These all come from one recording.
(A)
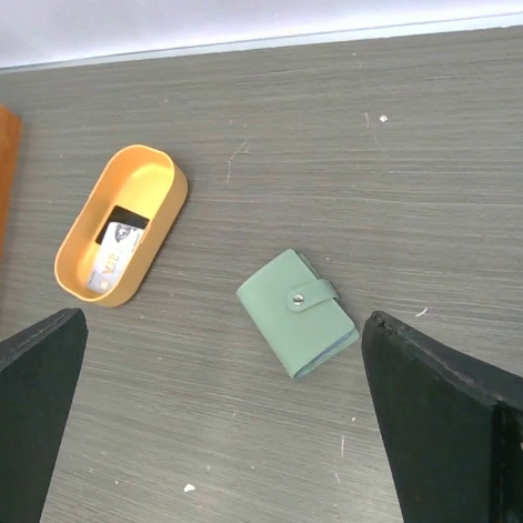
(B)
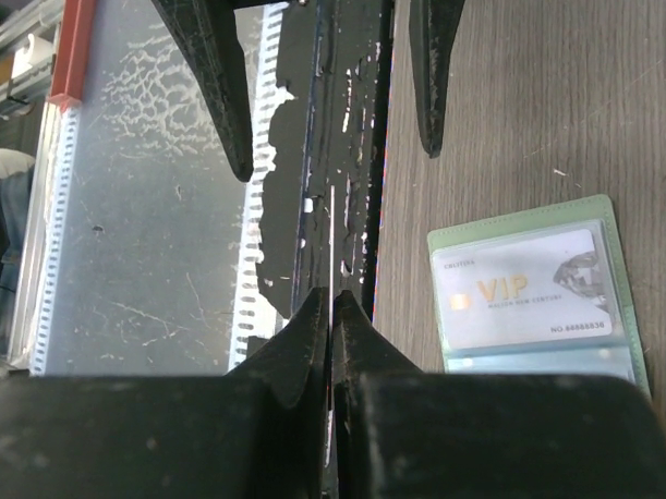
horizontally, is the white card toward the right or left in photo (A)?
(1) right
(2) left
(2)
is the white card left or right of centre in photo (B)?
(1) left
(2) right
(2)
